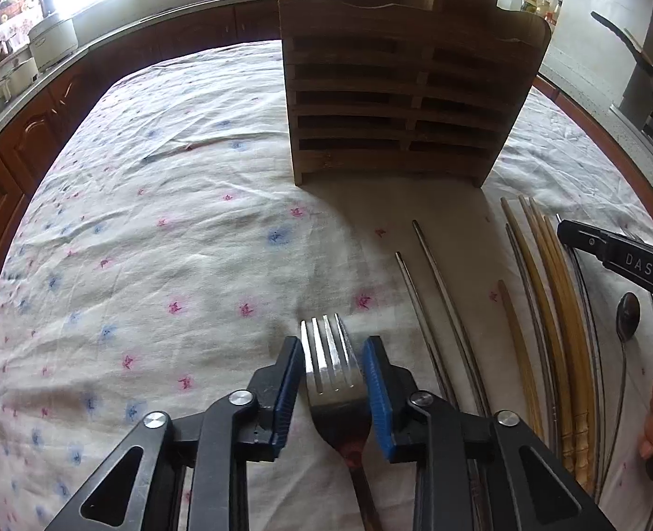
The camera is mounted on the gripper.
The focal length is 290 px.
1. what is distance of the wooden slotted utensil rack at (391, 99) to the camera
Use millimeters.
About 135 mm
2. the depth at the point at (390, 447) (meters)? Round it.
About 0.07 m
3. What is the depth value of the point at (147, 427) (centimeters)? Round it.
About 6 cm
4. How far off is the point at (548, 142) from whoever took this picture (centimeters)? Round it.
About 25 cm
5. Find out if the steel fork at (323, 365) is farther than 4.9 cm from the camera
Yes
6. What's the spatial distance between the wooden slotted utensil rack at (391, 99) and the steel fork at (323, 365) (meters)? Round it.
About 0.14 m
